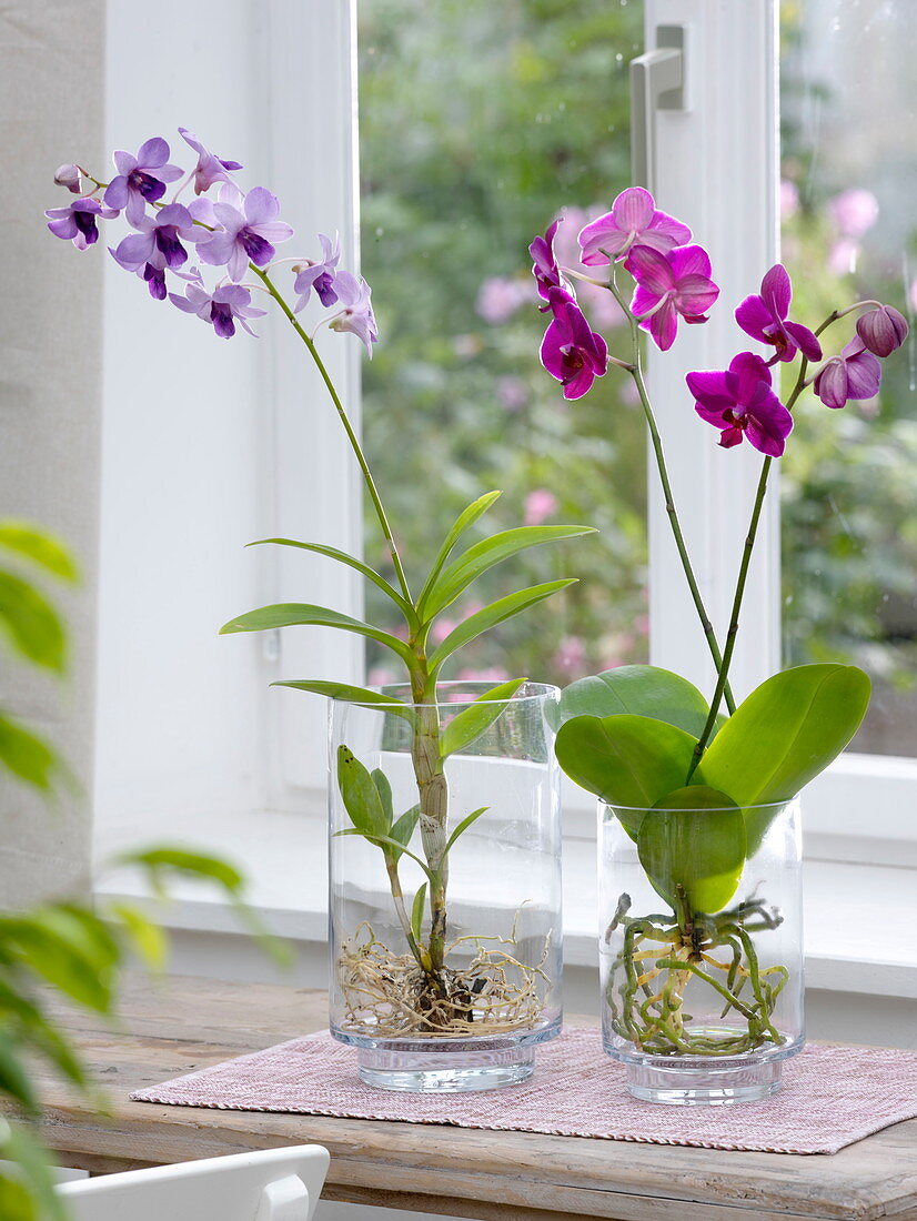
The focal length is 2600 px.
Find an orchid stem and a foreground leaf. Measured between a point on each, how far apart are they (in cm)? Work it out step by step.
Orchid stem: pixel (667, 490), depth ≈ 152.5 cm
Foreground leaf: pixel (784, 736), depth ≈ 158.1 cm
Offset in the image plane ≈ 16.6 cm
Depth offset = 158.1 - 152.5 = 5.6 cm
Total distance = √(offset in the image plane² + depth offset²) = √(16.6² + 5.6²) = 17.5 cm
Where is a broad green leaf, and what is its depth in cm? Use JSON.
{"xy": [313, 619], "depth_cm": 164.7}
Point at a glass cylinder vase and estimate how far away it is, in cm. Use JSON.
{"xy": [443, 887], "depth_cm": 163.9}
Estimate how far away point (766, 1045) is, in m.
1.593
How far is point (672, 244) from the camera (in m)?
1.576
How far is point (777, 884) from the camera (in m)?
1.592
